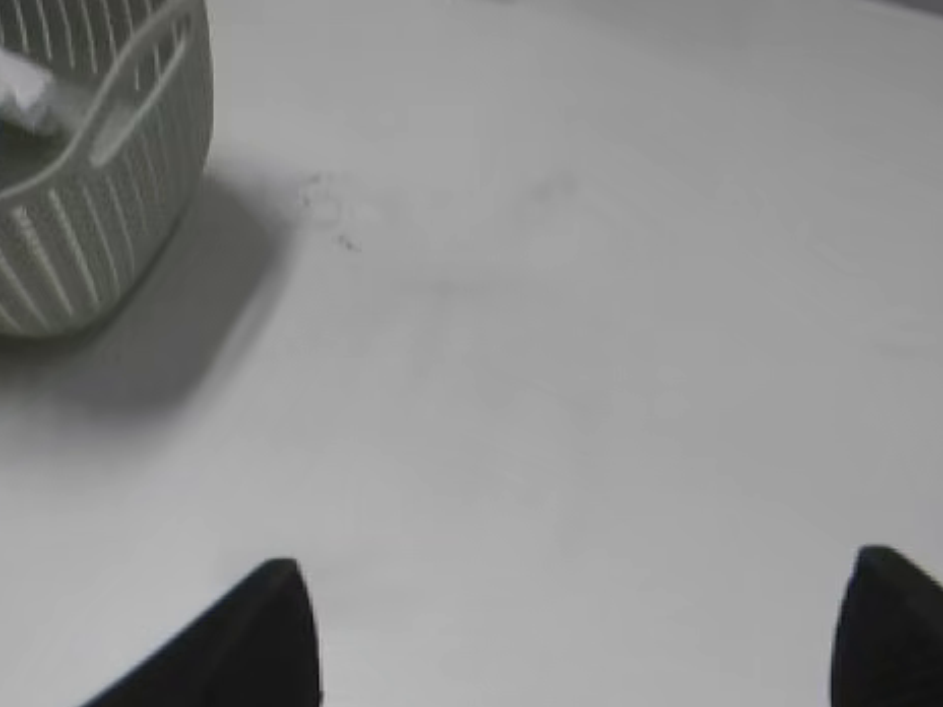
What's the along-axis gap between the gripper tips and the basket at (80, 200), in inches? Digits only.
10
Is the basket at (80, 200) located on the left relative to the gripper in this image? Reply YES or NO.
YES.
